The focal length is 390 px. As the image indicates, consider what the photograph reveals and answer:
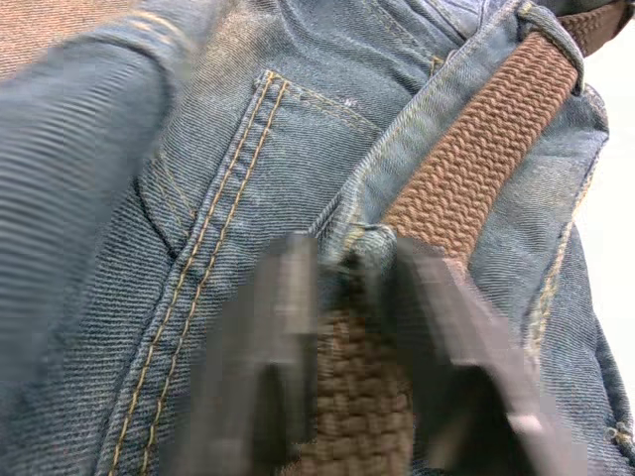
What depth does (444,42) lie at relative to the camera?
0.173 m

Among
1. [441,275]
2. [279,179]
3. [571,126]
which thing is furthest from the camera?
[571,126]

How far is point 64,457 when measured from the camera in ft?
0.230

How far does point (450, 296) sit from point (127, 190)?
0.077 meters

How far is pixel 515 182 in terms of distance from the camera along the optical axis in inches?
5.38

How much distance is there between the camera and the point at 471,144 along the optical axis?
119mm

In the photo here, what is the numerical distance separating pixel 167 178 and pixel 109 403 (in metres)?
0.053

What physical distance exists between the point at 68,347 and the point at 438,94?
13.3 cm

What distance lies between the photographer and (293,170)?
11.4cm

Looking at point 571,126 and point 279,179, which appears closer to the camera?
point 279,179

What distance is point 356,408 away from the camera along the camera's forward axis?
7.8cm

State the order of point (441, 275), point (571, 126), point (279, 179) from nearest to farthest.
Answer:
point (441, 275) < point (279, 179) < point (571, 126)

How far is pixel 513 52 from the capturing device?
148 mm

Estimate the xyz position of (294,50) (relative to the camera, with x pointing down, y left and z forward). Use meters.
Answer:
(-0.067, 0.008, 0.141)

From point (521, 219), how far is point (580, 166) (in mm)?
42

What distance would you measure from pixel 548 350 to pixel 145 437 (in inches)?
4.06

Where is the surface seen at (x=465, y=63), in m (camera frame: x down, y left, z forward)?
(-0.064, -0.056, 0.144)

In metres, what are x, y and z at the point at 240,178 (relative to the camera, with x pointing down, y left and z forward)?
(-0.016, 0.021, 0.107)

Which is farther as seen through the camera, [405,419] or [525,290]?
[525,290]

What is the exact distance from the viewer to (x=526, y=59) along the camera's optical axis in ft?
0.473

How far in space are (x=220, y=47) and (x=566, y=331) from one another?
0.136 m

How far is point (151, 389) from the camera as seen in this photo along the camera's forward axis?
0.262ft

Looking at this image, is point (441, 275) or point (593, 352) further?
point (593, 352)
